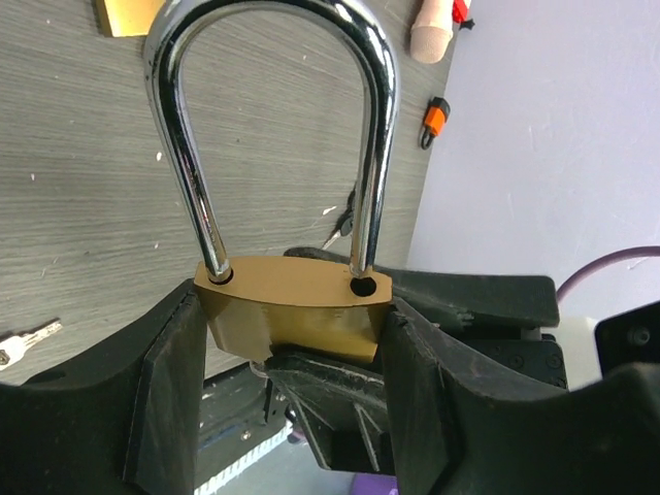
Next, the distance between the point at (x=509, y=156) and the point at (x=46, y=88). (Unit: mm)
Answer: 642
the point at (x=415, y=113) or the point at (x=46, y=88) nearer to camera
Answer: point at (x=46, y=88)
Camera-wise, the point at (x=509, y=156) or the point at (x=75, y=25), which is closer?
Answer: point at (x=75, y=25)
